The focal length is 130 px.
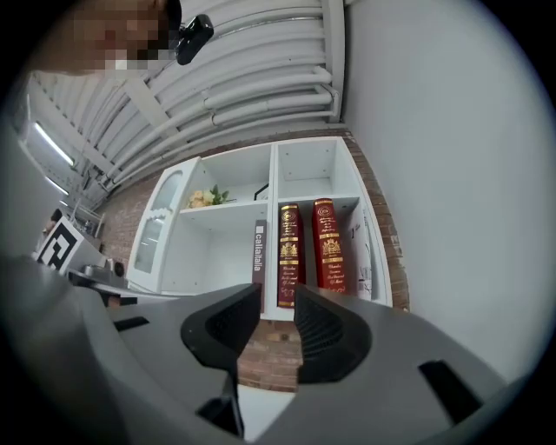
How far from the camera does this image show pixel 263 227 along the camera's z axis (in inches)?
14.24

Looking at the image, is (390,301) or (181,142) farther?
(181,142)

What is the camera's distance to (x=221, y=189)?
79.7 cm

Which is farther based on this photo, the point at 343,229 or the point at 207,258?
the point at 207,258

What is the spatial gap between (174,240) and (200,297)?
20.32 inches

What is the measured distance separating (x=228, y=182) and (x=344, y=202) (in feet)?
2.158

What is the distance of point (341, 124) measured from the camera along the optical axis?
1.016m

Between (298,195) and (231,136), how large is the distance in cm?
103.5

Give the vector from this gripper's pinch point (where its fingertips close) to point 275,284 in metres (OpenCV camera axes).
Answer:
(0.002, 0.102, 0.197)

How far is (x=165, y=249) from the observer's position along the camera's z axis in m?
0.395

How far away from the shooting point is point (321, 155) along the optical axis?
1.865 feet

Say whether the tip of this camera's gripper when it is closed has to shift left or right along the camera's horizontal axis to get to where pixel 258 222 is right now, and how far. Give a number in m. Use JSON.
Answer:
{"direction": "left", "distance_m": 0.048}

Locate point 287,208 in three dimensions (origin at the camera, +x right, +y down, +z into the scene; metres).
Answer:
(0.027, -0.039, 0.378)

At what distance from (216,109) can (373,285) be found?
1583 mm

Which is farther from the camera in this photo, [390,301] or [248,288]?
[390,301]

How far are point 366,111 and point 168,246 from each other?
4.412 feet

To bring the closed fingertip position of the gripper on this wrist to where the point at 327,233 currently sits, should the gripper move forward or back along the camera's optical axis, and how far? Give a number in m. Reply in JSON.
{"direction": "forward", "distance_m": 0.203}

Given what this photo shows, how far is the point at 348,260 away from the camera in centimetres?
38.5

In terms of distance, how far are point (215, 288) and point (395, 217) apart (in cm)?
98.3

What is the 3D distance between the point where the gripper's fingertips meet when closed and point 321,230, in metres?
0.242

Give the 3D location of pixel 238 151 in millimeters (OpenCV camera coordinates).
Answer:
(-189, -337, 574)

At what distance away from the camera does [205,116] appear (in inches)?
37.86

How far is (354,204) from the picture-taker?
0.384 m

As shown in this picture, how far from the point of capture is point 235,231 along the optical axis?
63.0cm

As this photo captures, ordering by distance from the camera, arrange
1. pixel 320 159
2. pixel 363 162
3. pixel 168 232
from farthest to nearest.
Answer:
pixel 363 162, pixel 320 159, pixel 168 232

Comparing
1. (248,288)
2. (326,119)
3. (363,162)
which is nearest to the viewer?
(248,288)

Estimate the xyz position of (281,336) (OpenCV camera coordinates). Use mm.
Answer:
(18, 516, 475)
